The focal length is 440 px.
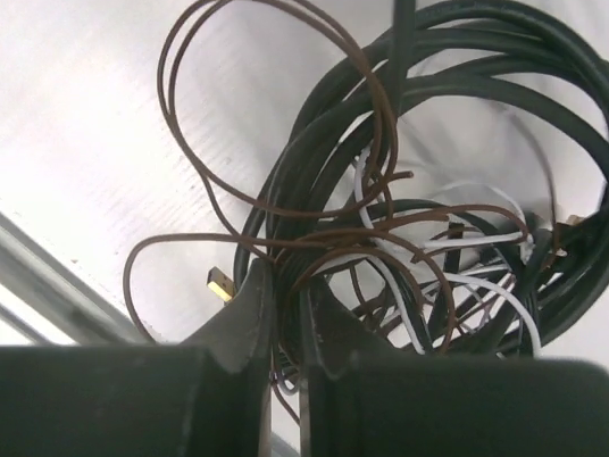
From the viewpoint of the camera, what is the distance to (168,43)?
197 millimetres

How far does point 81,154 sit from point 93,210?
30mm

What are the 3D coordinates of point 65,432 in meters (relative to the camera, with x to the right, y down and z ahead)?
(-0.017, 0.014, 0.031)

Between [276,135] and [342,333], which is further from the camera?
[276,135]

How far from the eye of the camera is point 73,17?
189 mm

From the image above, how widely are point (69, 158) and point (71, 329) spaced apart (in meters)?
0.106

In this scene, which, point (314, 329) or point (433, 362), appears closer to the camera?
point (433, 362)

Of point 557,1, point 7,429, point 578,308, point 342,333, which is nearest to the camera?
point 7,429

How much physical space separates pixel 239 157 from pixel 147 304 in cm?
10.2

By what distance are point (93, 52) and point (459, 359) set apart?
21.2cm

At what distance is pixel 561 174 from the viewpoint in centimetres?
24.6

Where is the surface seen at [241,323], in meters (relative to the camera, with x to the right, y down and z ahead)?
(-0.013, 0.020, 0.094)

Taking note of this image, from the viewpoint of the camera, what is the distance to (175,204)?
0.230 metres

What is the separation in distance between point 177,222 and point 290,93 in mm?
88

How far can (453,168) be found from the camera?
238mm

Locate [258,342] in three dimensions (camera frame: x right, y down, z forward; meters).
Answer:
(-0.008, 0.021, 0.083)

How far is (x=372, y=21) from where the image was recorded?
203mm

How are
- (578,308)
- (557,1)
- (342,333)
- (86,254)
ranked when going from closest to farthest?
1. (342,333)
2. (557,1)
3. (86,254)
4. (578,308)

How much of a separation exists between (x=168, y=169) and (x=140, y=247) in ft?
0.154

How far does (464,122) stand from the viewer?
22.7 centimetres

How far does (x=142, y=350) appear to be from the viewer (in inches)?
1.38

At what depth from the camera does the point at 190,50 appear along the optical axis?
0.200 m
